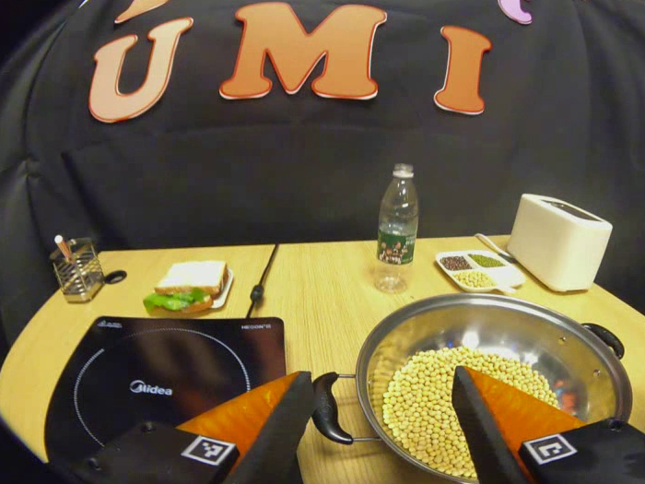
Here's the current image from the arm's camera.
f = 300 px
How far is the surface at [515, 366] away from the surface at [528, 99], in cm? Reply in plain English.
Going straight from the surface at [515, 366] to the surface at [528, 99] covers 71.3 centimetres.

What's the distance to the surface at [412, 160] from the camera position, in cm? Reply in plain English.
Looking through the camera, the surface at [412, 160] is about 63.4 centimetres away.

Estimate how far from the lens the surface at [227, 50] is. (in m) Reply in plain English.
The distance from the camera to the surface at [227, 50] is 0.504 metres.

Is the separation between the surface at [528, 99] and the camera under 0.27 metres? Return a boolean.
False

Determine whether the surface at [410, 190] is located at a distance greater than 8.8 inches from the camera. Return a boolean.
True

